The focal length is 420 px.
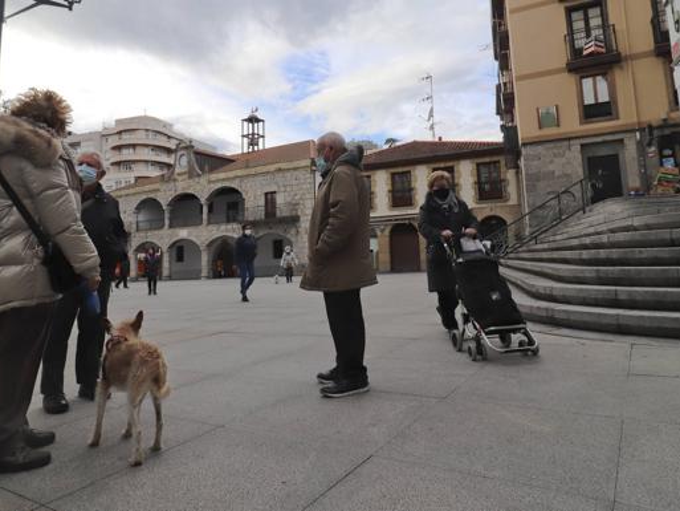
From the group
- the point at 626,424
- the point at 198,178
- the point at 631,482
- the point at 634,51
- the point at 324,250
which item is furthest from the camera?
the point at 198,178

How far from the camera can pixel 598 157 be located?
57.2ft

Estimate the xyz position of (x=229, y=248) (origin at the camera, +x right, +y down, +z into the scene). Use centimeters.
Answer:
(-939, -57, 3557)

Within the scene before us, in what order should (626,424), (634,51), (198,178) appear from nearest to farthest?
(626,424)
(634,51)
(198,178)

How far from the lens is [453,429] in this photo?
2.26 meters

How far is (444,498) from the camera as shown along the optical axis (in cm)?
162

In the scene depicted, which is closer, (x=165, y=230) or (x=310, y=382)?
(x=310, y=382)

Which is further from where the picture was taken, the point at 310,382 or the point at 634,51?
the point at 634,51

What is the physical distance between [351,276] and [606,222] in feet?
23.3

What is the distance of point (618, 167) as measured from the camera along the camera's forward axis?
17195mm

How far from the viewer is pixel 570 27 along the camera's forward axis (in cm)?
1808

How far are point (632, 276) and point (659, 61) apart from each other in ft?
54.1

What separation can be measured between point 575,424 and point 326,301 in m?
1.67

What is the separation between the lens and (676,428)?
2181mm

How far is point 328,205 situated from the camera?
3.02 metres

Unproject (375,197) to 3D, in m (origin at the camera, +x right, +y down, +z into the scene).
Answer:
(2.32, -3.86, 28.22)

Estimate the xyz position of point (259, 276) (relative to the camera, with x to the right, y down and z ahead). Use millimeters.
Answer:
(-6057, 1576, 31263)

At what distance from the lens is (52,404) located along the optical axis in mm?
2701

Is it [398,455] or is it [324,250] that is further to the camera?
[324,250]

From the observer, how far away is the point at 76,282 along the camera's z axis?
210cm

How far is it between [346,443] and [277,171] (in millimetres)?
29330

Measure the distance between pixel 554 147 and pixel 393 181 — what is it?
1193 centimetres

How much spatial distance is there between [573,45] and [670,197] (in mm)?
9895
